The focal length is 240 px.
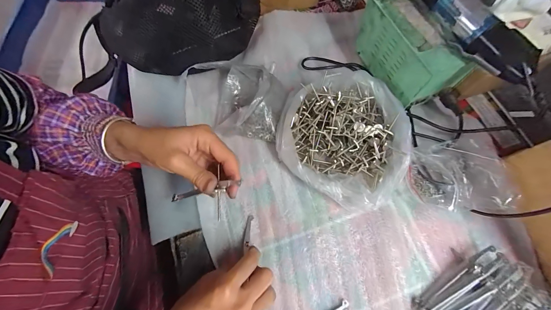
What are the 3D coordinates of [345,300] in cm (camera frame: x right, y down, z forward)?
(8.5, 17.6, 29.5)

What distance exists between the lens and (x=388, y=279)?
304 millimetres

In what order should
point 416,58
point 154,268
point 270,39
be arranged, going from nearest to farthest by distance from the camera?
point 416,58 < point 154,268 < point 270,39

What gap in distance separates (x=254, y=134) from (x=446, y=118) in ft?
0.955

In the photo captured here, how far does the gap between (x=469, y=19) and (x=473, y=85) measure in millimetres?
105

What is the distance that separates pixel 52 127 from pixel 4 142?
59mm

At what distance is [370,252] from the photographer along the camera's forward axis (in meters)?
0.315

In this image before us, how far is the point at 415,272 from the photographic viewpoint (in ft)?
1.004

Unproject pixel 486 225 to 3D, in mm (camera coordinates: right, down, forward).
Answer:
(271, 91, 313)

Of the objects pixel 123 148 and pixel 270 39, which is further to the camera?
pixel 270 39

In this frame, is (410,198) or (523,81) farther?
(410,198)

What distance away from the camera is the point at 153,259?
1.206 ft

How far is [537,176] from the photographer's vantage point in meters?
0.281

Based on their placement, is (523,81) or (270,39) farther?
(270,39)

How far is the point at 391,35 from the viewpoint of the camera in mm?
336

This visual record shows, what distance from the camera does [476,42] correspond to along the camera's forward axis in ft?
0.929

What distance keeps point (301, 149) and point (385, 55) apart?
189mm

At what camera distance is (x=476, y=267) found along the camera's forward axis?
288 mm

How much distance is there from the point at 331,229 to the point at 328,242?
0.056ft

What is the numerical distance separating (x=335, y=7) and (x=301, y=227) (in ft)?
1.352

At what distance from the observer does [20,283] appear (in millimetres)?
203

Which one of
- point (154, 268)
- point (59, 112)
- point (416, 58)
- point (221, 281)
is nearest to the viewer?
point (221, 281)

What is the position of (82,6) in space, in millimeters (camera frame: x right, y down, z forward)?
(-556, -429, 704)
